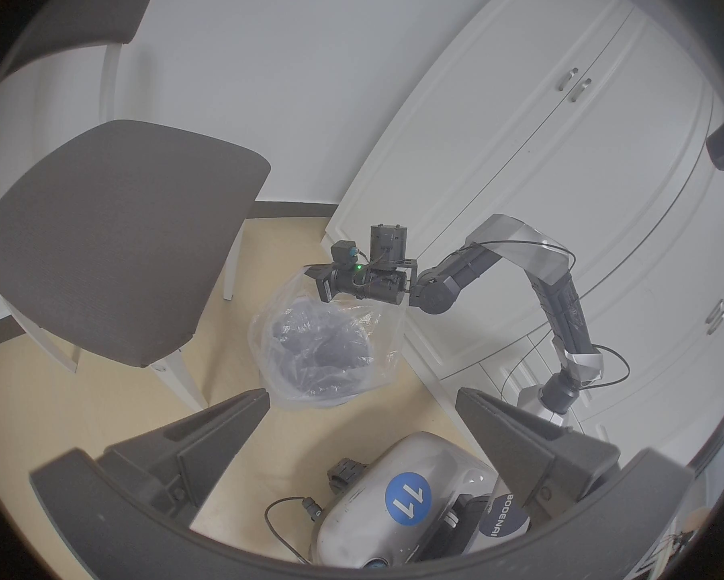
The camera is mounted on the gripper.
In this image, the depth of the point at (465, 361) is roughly 26 inches.
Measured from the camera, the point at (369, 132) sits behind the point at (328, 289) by 19 inches.
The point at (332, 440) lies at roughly 19 inches from the camera.
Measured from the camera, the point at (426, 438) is 15 inches away.
